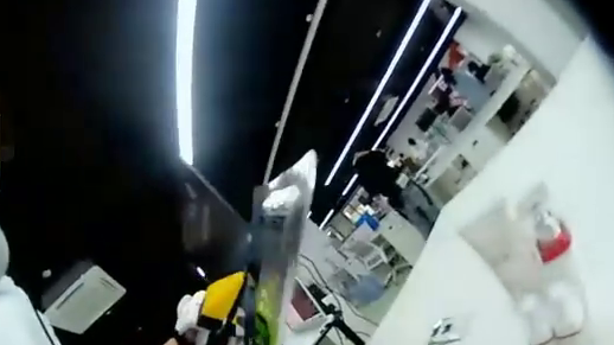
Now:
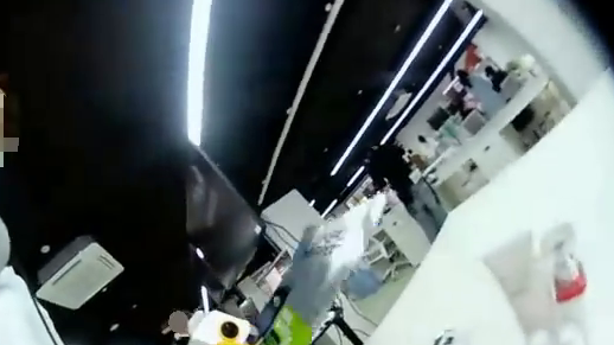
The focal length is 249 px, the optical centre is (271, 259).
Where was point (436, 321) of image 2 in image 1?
[433, 311]
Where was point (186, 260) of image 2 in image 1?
[187, 279]
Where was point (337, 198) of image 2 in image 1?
[333, 208]
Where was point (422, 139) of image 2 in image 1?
[412, 141]
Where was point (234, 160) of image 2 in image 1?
[226, 175]
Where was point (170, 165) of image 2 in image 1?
[165, 185]
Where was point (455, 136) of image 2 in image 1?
[444, 135]
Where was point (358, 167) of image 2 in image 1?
[352, 175]
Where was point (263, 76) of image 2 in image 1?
[250, 91]
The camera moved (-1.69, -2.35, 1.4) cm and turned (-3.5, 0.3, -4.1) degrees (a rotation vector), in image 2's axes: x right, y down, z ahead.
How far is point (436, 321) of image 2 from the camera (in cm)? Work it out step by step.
Match in image 1: (433, 311)
Lens distortion: too large to triangulate
Depth ≈ 44.9 cm
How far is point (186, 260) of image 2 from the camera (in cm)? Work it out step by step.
Match in image 1: (187, 279)
Lens distortion: small
Corrected for the turn = (187, 279) rotated by (3.5, -0.3, 4.1) degrees = (185, 258)
Shift in y = 258 - 260 = -2 px, too small to triangulate
Depth ≈ 408.7 cm
